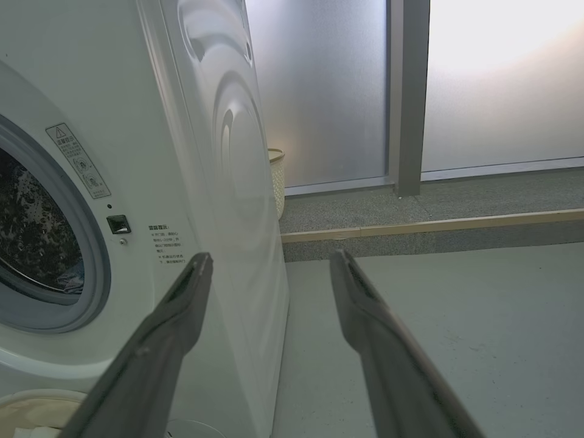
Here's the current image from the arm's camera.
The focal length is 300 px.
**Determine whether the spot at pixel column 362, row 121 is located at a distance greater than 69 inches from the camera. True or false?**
False.

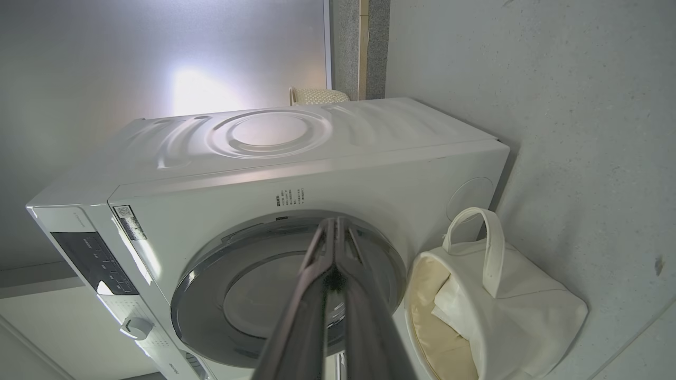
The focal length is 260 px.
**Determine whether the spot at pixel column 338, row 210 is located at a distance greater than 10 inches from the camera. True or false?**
True.

